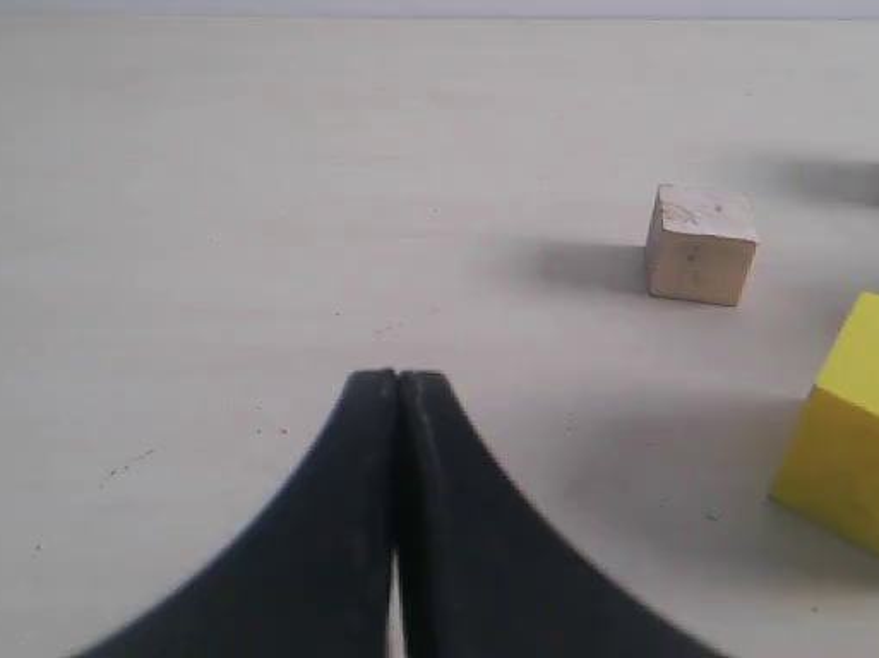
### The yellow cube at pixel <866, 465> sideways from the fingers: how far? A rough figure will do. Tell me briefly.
About 15 centimeters to the right, I think.

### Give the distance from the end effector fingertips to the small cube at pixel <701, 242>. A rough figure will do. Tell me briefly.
About 29 centimeters from the small cube at pixel <701, 242>.

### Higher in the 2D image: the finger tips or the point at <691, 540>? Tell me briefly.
In the 2D image, the finger tips appear higher than the point at <691, 540>.

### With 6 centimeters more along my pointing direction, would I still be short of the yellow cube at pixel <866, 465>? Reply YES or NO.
YES

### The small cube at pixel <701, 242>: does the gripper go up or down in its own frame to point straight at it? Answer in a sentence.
In the gripper's own frame, the vertical direction toward the small cube at pixel <701, 242> is down.

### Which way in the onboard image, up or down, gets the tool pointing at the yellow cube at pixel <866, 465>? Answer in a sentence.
It has to go down to point at the yellow cube at pixel <866, 465>.

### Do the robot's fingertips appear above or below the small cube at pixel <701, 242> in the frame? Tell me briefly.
In the frame, the robot's fingertips are below the small cube at pixel <701, 242>.

